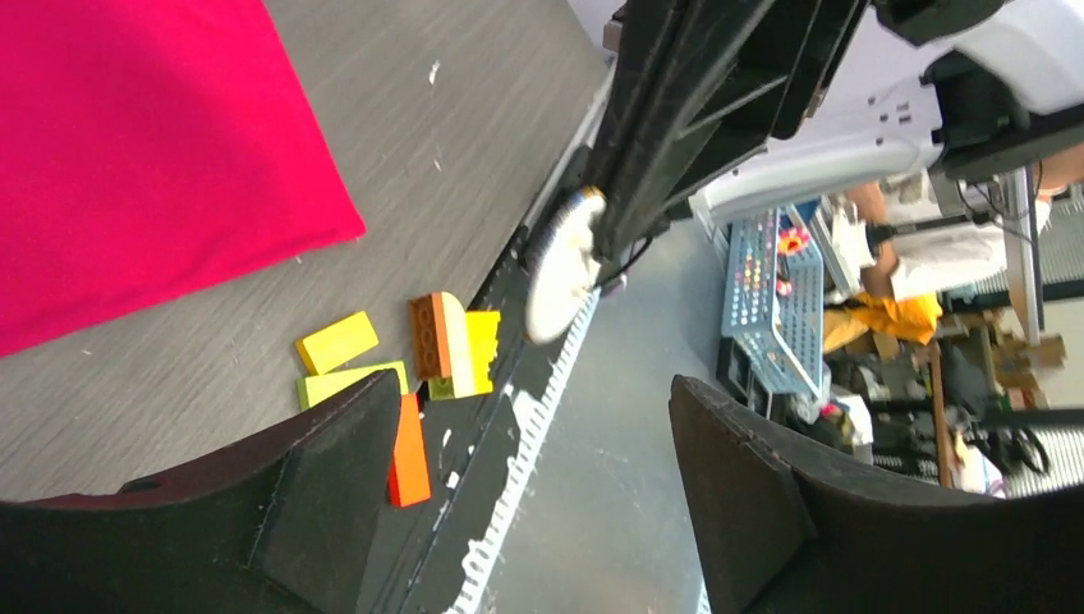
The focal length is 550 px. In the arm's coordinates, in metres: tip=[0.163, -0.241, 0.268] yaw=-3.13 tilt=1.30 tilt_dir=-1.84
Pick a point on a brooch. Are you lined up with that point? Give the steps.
Brooch: pixel (563, 262)
Where the gripper would land if lowered vertically: (219, 432)
Offset right in the image ≈ -0.008 m (measured in the arm's xy plane; from this camera angle, the point appears right of the landing spot)
Offset up in the image ≈ 0.025 m
Image right, in the arm's axes = (cos(yaw), sin(yaw)) = (cos(-3.13), sin(-3.13)) = (-1.000, -0.012)
Image up, in the arm's axes = (-sin(yaw), cos(yaw)) = (0.012, -1.000)
Move = offset right × image right + offset up × image up = -0.008 × (-1.000, -0.012) + 0.025 × (0.012, -1.000) = (0.008, -0.025) m
Goal = tip + move = (0.163, -0.241) + (0.008, -0.025) = (0.171, -0.266) m
Length of the move = √(0.008² + (-0.025)²) = 0.026 m
Lined up (within 0.02 m)? 0.026 ≥ 0.02, so no
